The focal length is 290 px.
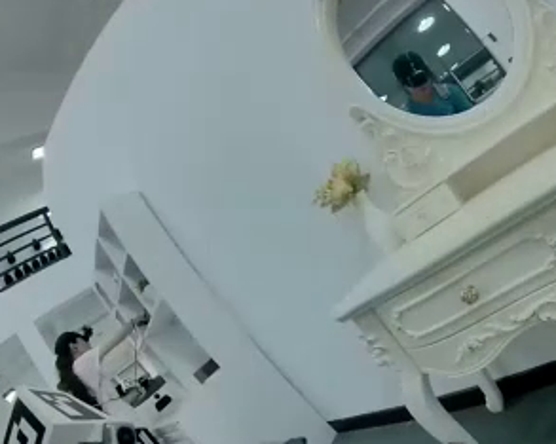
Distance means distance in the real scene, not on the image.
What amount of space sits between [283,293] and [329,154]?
2.111 ft

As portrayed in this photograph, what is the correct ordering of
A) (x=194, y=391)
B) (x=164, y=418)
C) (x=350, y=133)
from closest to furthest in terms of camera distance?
(x=350, y=133) < (x=194, y=391) < (x=164, y=418)

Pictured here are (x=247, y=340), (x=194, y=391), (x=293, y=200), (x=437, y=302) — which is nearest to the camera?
(x=437, y=302)

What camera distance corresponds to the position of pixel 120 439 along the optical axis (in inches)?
7.17

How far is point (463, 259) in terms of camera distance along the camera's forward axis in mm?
387

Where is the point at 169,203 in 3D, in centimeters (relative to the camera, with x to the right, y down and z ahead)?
(-57.8, -10.8, 163.5)

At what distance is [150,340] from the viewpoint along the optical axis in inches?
76.59

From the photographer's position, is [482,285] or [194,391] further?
[194,391]

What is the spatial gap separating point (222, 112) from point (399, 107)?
0.709m

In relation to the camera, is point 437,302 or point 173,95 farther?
point 173,95

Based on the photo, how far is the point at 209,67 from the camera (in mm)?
1211

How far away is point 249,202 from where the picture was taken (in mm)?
1258

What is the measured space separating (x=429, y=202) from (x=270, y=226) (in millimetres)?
699

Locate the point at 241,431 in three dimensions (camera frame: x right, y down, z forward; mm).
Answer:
(-265, 1087, 1321)

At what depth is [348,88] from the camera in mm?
869

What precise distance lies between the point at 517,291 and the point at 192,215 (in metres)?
1.445

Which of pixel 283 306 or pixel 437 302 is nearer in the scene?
pixel 437 302

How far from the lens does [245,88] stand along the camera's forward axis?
1.123 meters

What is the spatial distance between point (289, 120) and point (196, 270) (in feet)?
3.291

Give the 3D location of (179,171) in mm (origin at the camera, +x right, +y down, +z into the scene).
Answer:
(-483, -252, 1507)

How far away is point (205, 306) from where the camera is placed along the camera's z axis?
1.566 meters

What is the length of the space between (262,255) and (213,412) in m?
0.870

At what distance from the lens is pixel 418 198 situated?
0.667 metres
